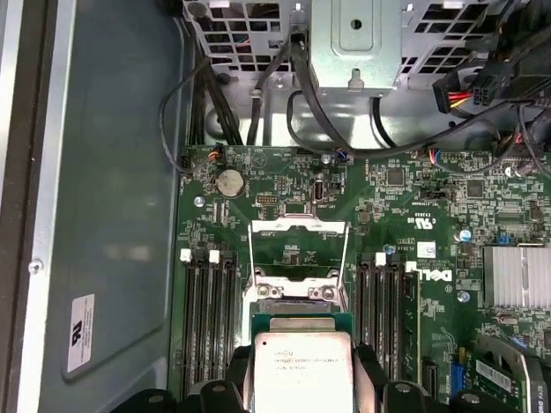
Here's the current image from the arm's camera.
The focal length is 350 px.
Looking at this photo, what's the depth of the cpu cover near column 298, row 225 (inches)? The depth is 10.3 inches.
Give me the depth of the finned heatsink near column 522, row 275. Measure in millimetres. Estimated at 239 millimetres.
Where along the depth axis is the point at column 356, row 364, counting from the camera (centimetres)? That's 14.2 centimetres.
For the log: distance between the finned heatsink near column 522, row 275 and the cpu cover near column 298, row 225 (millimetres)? approx 159 millimetres
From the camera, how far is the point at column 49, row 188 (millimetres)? Around 115 millimetres.
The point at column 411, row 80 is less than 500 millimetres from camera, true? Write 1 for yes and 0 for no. 1
